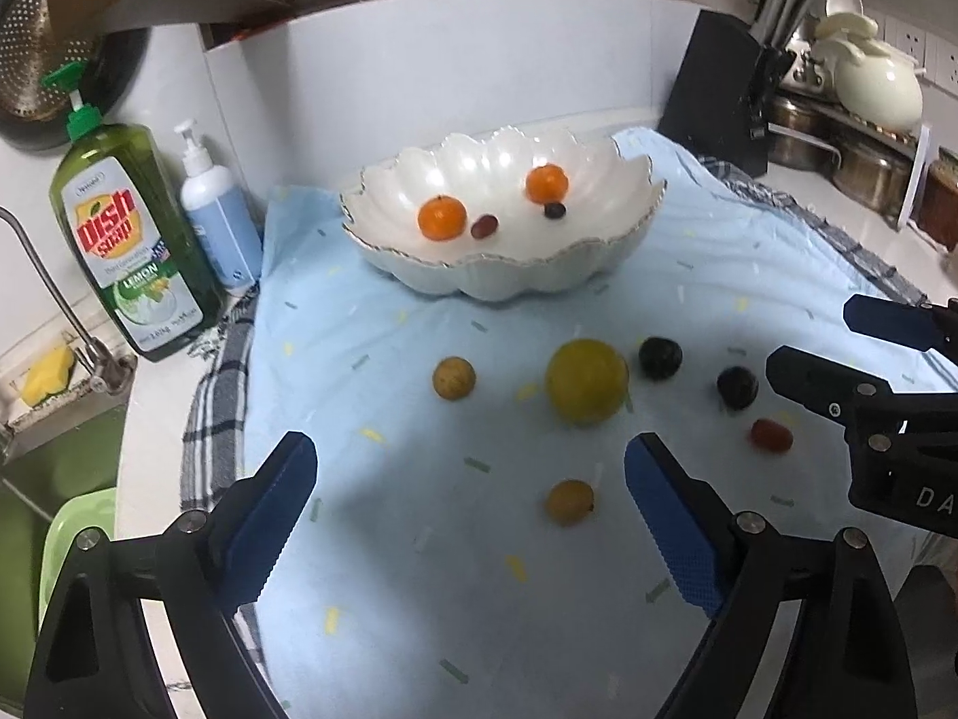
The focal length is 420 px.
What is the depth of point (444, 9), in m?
0.364
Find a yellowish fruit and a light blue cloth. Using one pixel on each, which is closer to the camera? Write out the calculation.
Yellowish fruit: at (585, 373), depth ~ 21.1 cm
Light blue cloth: at (427, 606), depth ~ 16.2 cm
Compare the depths: 16.2 < 21.1
Answer: light blue cloth
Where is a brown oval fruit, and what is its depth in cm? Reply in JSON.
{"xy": [570, 499], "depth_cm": 18.3}
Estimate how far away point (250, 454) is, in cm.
23.4
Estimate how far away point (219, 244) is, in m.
0.341
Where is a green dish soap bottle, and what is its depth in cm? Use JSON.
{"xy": [125, 228], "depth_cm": 25.1}
